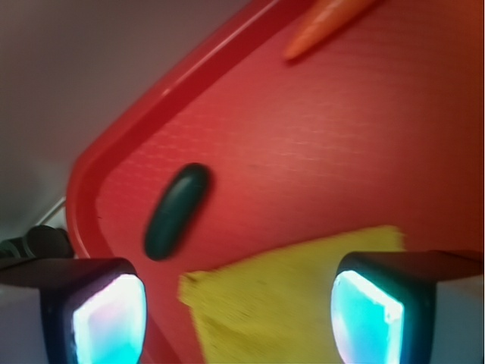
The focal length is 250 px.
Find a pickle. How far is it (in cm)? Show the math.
Position in the image: (176, 209)
Edges: (149, 258), (201, 164)
Size in pixels = sqrt((201 - 149)^2 + (258 - 164)^2) = 107 px
Physical size: about 8.0 cm
Depth = focal length * physical size / size in pixels = 250 * 8.0 / 107 = 18.7 cm
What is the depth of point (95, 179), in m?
0.204
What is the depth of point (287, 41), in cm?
16.1
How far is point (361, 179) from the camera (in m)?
0.154
